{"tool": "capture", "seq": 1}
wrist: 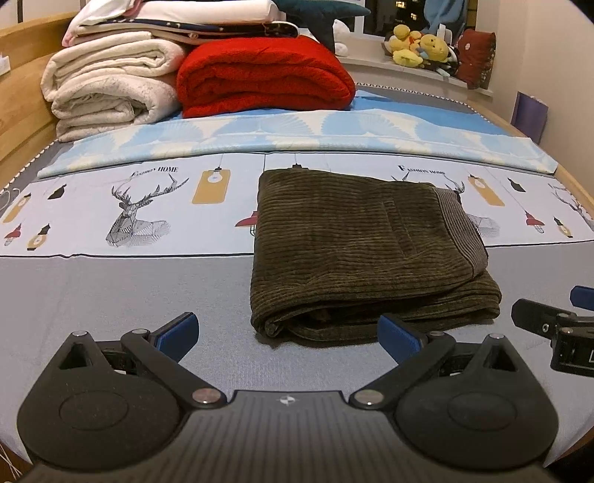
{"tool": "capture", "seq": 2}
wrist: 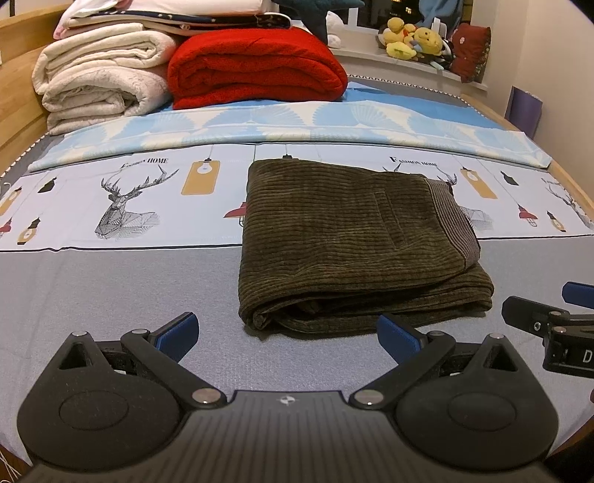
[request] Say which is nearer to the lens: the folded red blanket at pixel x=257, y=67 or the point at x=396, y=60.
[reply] folded red blanket at pixel x=257, y=67
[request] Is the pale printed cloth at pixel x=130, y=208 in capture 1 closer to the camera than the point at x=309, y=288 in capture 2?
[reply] No.
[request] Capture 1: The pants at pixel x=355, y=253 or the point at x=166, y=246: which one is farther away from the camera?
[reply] point at x=166, y=246
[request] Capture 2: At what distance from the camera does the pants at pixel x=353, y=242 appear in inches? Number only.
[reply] 11.8
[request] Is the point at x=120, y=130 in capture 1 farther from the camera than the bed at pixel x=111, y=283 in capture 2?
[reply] Yes.
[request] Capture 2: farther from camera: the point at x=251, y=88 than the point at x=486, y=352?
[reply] Yes.
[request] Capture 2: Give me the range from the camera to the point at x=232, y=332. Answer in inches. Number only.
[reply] 10.8
